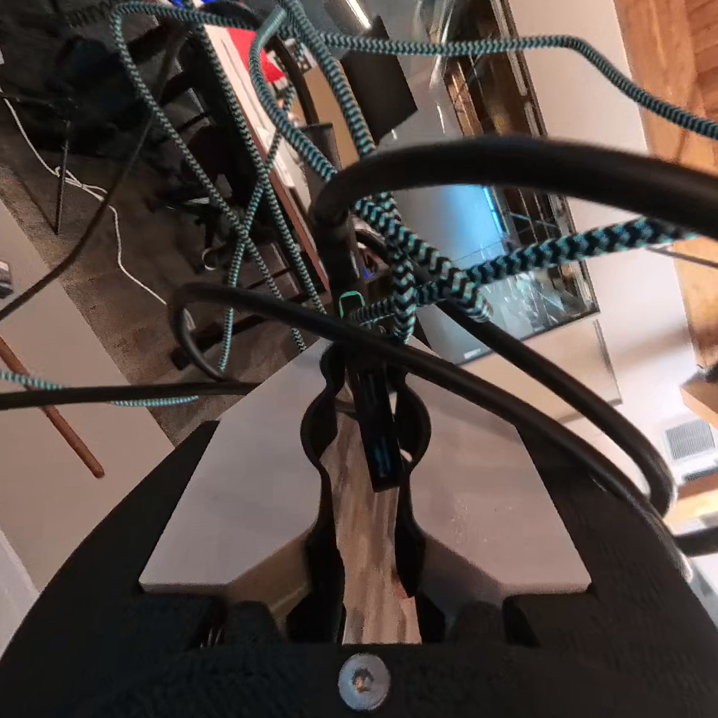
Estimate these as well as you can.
Input: What's the distance to the blue insert @ (381, 451) from the camera position (meters)?
Output: approx. 0.11 m
Input: How far away does the spot at pixel (675, 463) sit from the point where this was shot (meters)?
Output: approx. 4.31 m
Input: How much is the distance from the spot at pixel (230, 366) to the spot at pixel (675, 463) (meters)?
Output: approx. 4.35 m
Input: Farther one, the spot at pixel (706, 588) or the spot at pixel (230, 516)?
Output: the spot at pixel (706, 588)
